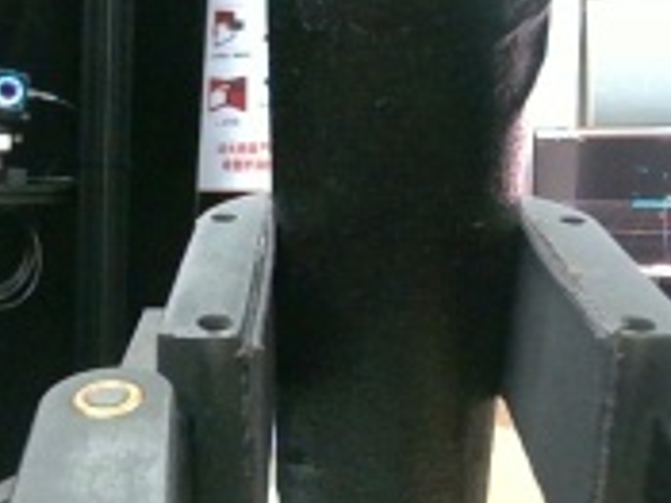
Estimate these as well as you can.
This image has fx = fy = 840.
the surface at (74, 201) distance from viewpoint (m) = 1.74
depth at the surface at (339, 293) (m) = 0.09
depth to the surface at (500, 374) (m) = 0.10
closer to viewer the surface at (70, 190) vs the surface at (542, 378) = surface at (542, 378)
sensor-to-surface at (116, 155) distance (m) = 1.71
